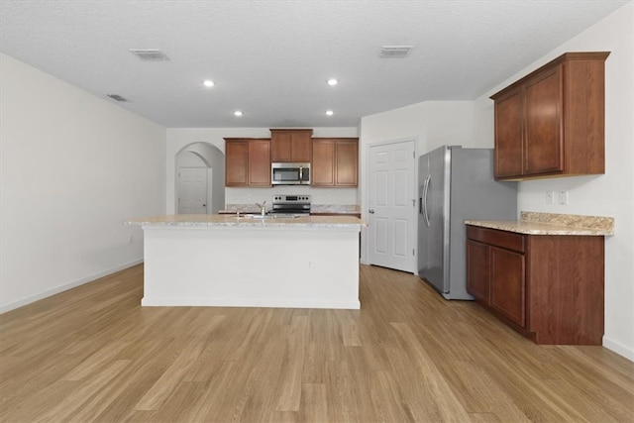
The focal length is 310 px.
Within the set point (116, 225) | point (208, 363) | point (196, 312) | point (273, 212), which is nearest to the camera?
point (208, 363)

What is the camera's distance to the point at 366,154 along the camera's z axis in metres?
5.37

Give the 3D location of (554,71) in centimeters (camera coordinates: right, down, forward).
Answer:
(192, -113, 250)

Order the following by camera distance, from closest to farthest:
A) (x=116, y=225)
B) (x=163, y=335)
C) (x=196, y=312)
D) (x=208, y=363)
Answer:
(x=208, y=363), (x=163, y=335), (x=196, y=312), (x=116, y=225)

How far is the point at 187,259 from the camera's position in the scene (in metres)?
3.32

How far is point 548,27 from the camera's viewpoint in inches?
101

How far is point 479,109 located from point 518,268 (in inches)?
105

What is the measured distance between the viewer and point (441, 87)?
13.0 feet

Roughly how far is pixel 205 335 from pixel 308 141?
13.4 ft

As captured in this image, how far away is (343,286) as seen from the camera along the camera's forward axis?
327cm

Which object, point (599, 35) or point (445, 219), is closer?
point (599, 35)

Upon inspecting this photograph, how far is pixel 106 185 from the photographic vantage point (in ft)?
15.0

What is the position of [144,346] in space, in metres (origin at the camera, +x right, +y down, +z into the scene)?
(-1.34, 1.05, 2.40)

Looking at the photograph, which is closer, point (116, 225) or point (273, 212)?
point (116, 225)

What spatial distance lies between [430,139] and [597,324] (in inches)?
118

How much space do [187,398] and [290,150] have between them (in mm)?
4650

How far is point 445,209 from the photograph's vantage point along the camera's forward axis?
358 centimetres

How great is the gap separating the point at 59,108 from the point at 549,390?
5.46 meters

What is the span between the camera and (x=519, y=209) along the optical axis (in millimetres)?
3449

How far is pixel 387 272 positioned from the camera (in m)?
4.80

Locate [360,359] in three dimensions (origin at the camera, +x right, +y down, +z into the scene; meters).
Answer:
(0.31, 1.06, 2.21)

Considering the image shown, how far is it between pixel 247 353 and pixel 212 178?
6632mm

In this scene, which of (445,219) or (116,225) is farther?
(116,225)
